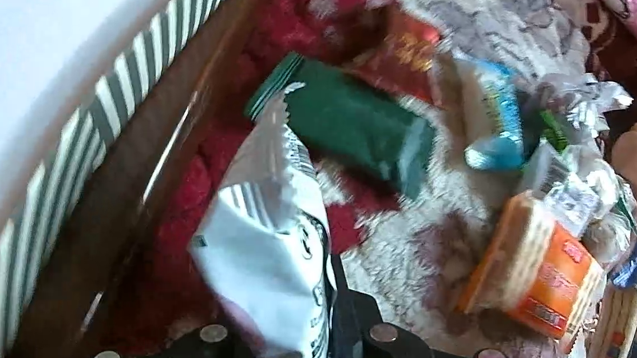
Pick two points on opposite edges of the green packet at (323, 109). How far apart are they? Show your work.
Physical size ≈ 9.7 cm
Edges: (264, 79), (429, 162)
Size in the image = √((429 - 264)² + (162 - 79)²) = 185 px
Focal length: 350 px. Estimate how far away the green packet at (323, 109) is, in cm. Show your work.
Depth = focal length × physical size / size in the image = 350 × 9.7 / 185 = 18.4 cm
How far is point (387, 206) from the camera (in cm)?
17.1
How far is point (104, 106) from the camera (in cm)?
10.8
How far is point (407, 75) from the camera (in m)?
0.18
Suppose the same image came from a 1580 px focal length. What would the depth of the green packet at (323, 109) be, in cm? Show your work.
Depth = focal length × physical size / size in the image = 1580 × 9.7 / 185 = 82.8 cm
